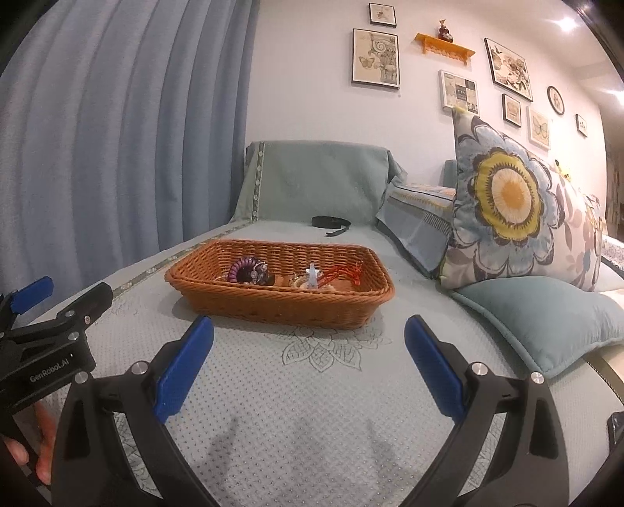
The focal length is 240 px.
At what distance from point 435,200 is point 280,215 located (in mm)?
795

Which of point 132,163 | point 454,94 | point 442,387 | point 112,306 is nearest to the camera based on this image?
point 442,387

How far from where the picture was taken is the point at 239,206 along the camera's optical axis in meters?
1.23

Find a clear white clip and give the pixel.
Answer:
(312, 274)

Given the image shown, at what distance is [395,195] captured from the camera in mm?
1045

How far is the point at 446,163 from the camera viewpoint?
4.154ft

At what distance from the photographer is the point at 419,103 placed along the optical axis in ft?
3.90

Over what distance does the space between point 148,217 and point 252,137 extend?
36.84 inches

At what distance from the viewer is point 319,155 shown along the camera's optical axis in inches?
47.36

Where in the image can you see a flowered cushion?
(515, 206)

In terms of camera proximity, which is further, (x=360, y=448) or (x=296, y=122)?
(x=296, y=122)

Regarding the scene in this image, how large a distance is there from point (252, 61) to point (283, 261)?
1.54 metres

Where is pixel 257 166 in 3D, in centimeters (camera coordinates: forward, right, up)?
(123.6, -29.0, 47.7)

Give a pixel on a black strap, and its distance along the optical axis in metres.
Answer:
[331,223], 1.101 metres

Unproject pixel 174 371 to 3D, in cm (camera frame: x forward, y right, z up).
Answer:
(6.7, -4.8, -4.1)

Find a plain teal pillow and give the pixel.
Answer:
[545,312]

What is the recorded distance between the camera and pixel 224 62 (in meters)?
0.90

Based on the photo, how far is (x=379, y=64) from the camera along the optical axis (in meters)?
1.12

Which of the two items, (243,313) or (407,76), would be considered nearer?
(243,313)

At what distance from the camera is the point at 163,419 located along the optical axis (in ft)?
0.17

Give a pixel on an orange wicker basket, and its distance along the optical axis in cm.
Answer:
(273, 308), 27.7 cm

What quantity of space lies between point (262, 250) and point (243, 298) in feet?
0.57
